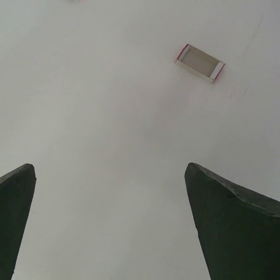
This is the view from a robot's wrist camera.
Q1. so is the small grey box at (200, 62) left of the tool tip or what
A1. no

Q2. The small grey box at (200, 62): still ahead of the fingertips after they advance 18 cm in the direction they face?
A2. yes

